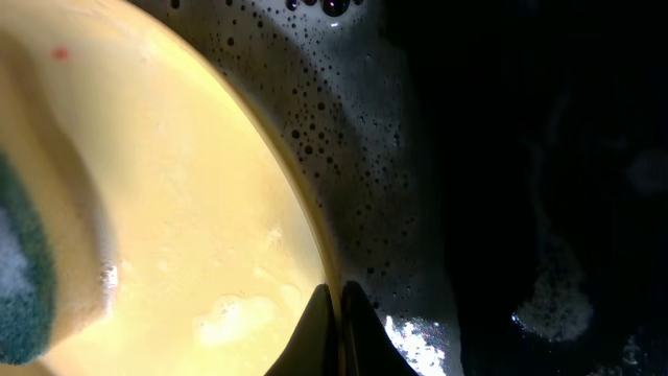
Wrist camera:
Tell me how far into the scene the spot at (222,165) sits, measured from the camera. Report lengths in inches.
It's roughly 4.2 in from the lens.

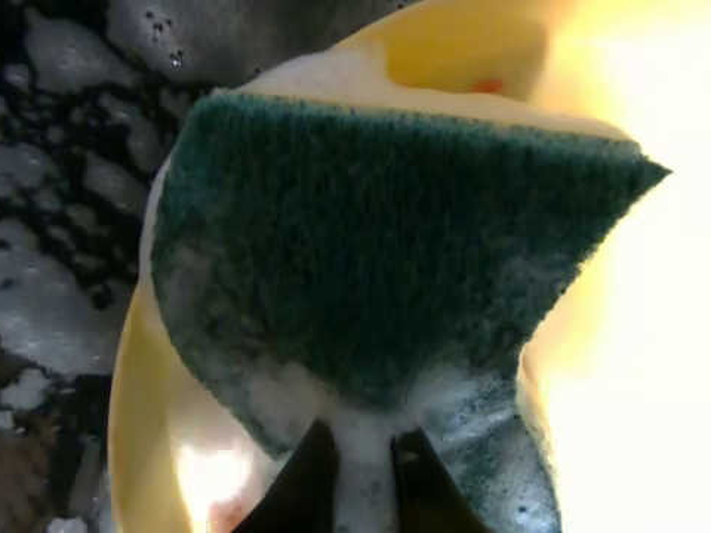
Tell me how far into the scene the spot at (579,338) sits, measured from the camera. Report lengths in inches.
It's roughly 4.5 in from the lens.

